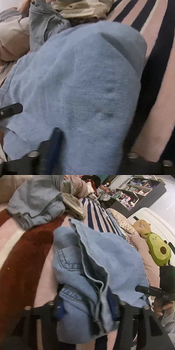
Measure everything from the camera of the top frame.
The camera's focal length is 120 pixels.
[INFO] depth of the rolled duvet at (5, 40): 46.8 centimetres
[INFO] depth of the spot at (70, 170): 8.0 centimetres
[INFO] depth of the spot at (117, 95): 9.0 centimetres
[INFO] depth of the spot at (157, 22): 21.2 centimetres
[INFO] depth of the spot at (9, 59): 55.9 centimetres
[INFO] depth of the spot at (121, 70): 9.6 centimetres
